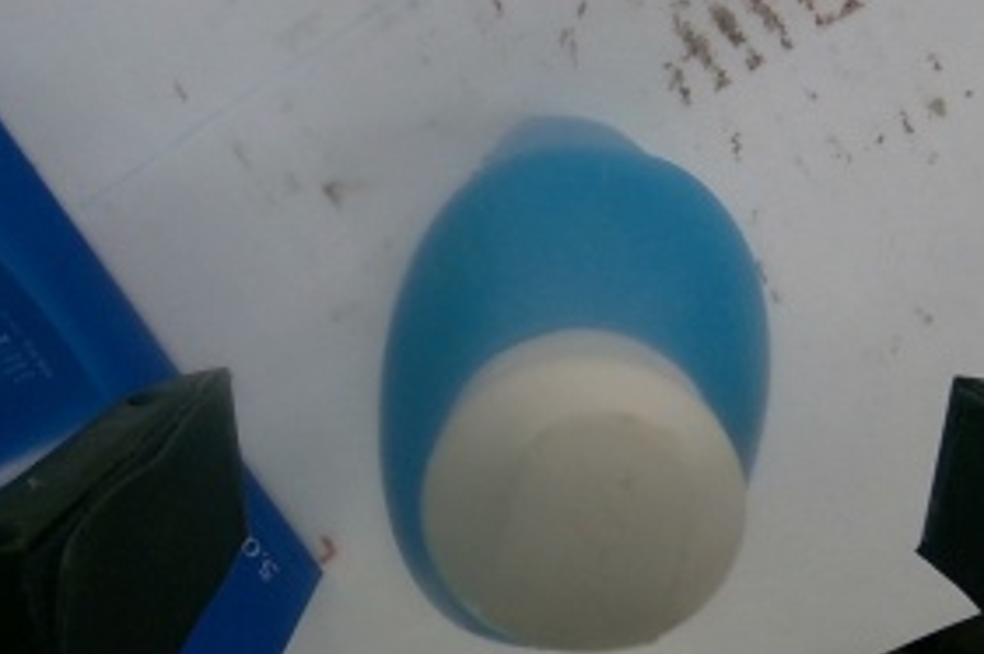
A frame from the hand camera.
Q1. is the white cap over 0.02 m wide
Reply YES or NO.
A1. YES

